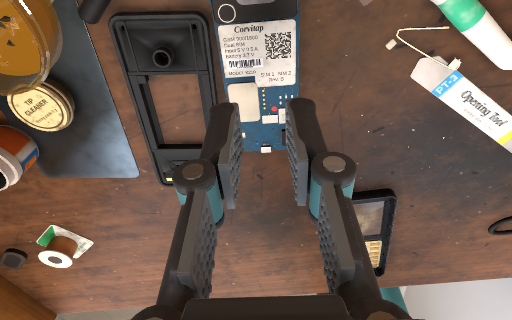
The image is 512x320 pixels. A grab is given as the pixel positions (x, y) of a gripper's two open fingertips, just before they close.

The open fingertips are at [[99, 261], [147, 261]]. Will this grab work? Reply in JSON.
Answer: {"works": false, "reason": "misses"}

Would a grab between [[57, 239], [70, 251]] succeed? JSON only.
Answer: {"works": false, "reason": "too_narrow"}

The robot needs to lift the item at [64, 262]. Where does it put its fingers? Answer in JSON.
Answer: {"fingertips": [[38, 245], [89, 245]]}

